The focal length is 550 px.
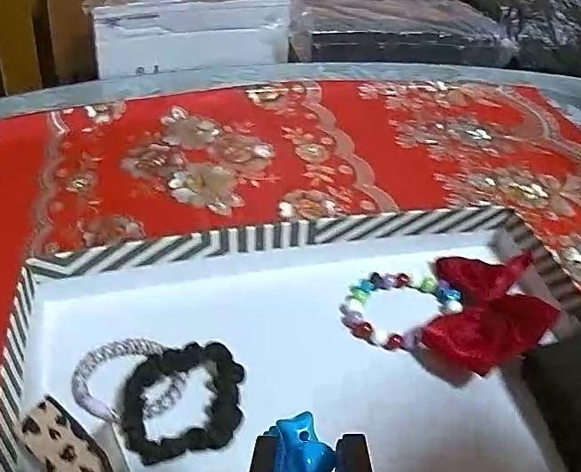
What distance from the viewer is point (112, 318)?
12.39 inches

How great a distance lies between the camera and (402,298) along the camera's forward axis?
13.44 inches

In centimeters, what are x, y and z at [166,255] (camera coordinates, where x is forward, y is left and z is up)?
(32.7, 7.6, -1.1)

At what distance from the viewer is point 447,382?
11.48 inches

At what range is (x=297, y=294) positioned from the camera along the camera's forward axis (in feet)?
1.110

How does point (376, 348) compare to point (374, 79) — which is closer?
point (376, 348)

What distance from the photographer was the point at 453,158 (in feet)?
1.630

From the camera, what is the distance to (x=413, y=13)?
785mm

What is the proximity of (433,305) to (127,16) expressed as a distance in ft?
1.740

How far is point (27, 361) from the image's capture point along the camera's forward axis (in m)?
0.270

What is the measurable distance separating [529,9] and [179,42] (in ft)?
1.915

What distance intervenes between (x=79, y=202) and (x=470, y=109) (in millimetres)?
428

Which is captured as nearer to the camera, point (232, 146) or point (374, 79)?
point (232, 146)

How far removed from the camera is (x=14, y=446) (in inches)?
8.73

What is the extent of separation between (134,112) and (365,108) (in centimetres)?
23.8

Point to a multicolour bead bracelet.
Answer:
[395,308]

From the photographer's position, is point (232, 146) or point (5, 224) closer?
point (5, 224)

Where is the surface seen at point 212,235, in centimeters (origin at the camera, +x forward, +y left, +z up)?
(32.7, 4.7, 0.1)
